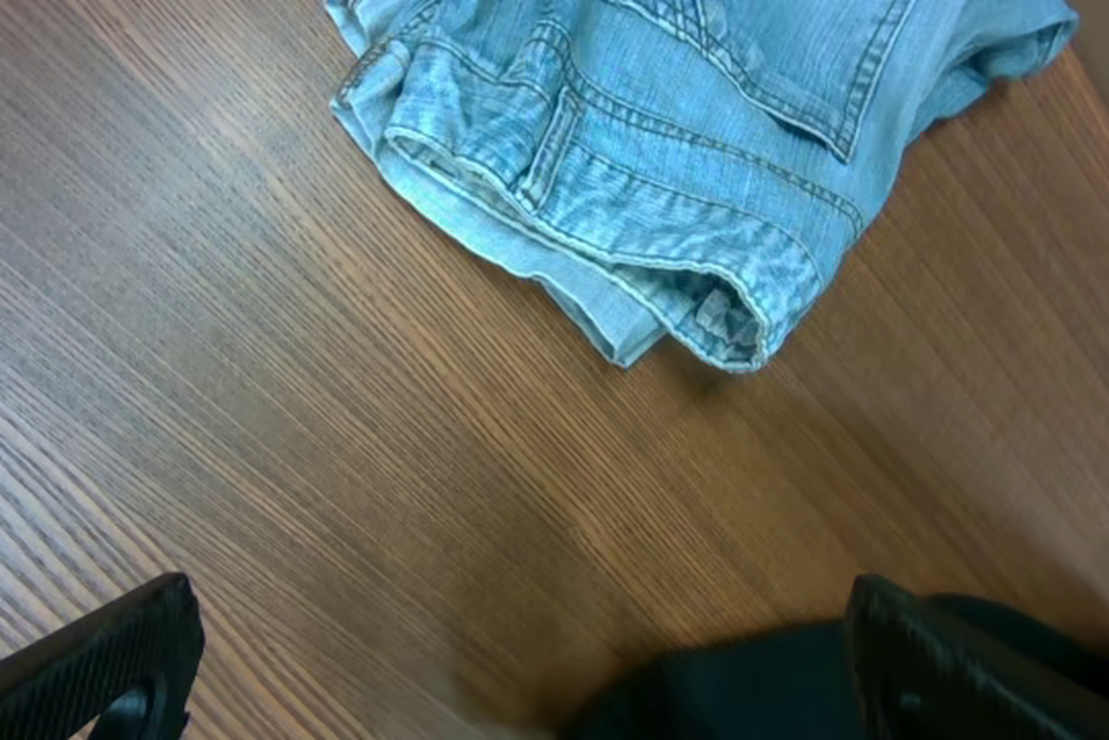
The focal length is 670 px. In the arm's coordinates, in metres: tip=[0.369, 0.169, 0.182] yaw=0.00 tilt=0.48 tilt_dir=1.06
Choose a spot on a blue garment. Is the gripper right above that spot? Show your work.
Blue garment: pixel (645, 144)
Spot straight below the gripper: (411, 433)
Gap right in the image ~ 0.092 m
Gap up in the image ~ 0.120 m
Image right, in the arm's axes = (cos(yaw), sin(yaw)) = (cos(0.00), sin(0.00)) = (1.000, 0.000)
Image up, in the arm's axes = (-sin(yaw), cos(yaw)) = (0.000, 1.000)
Move = gap right * image right + gap up * image up = 0.092 * (1.000, 0.000) + 0.120 * (0.000, 1.000) = (0.092, 0.120) m
New position = tip + move = (0.369, 0.169) + (0.092, 0.120) = (0.461, 0.289) m
Distance to move = sqrt(0.092**2 + 0.120**2) = 0.151 m
Lined up (within 0.02 m)? 0.151 >= 0.02, so no
